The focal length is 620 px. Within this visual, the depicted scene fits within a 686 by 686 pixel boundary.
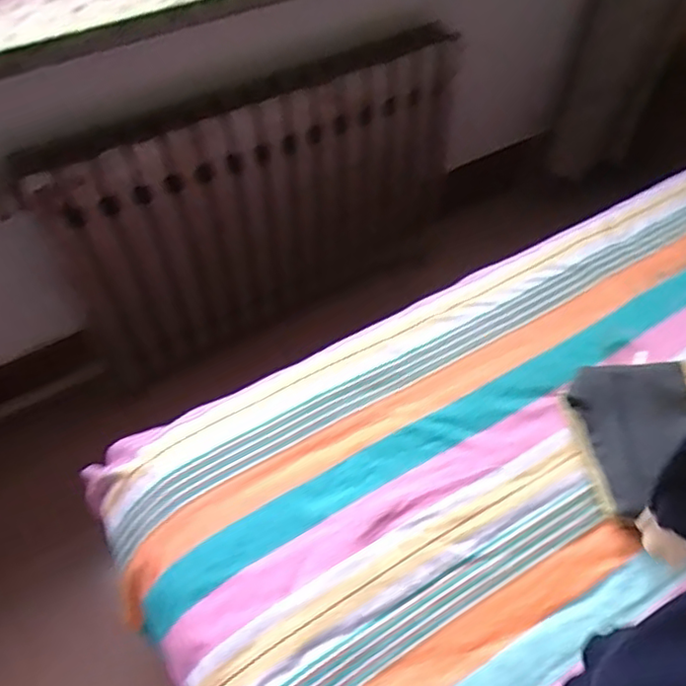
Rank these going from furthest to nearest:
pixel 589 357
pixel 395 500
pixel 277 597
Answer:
1. pixel 589 357
2. pixel 395 500
3. pixel 277 597

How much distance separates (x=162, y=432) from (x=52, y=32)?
691mm

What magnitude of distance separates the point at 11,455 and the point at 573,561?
3.878ft

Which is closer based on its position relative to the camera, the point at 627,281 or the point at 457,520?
the point at 457,520

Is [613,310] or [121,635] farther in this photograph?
[121,635]

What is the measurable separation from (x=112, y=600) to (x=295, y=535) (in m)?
0.644

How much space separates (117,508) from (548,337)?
2.416 ft

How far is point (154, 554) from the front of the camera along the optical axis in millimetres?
860

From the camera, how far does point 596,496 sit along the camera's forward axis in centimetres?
88.2

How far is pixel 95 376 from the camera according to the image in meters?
1.425

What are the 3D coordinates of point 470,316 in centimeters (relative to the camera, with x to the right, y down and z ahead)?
(22.4, -4.7, 108.2)

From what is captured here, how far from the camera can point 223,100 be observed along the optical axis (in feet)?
4.491

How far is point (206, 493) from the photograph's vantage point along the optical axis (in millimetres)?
870

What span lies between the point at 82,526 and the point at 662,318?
1216mm

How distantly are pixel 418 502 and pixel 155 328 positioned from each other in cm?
79.3

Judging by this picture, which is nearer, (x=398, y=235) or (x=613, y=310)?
(x=613, y=310)

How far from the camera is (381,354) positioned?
1.020 meters

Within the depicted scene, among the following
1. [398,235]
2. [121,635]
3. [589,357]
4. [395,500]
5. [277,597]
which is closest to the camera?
[277,597]

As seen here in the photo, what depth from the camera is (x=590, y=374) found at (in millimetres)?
940

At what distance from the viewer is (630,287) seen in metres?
1.117

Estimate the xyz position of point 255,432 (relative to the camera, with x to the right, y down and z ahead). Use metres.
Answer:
(-0.131, 0.135, 0.925)

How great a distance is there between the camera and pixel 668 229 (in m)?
1.231

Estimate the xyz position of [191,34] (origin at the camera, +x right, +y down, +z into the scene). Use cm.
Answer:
(-26.8, -54.9, 111.6)
